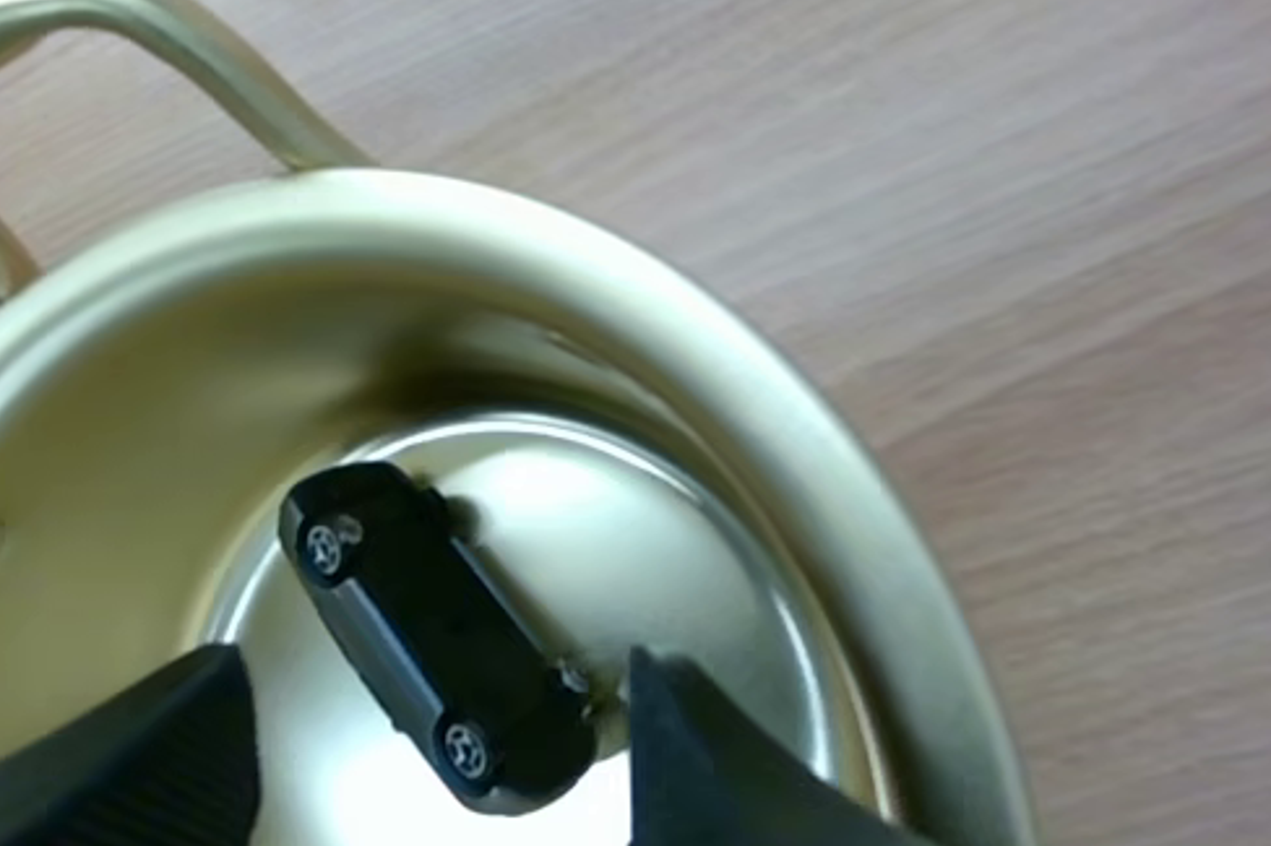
Please work out how wide the small black car located at (431,636) is.
Options: 27 mm | 16 mm | 5 mm | 9 mm
27 mm
How much does the small black car located at (431,636) measure along its longest side?
Options: 62 mm | 37 mm
62 mm
What's the camera depth reading for the small black car located at (431,636)?
Options: 152 mm | 215 mm
152 mm
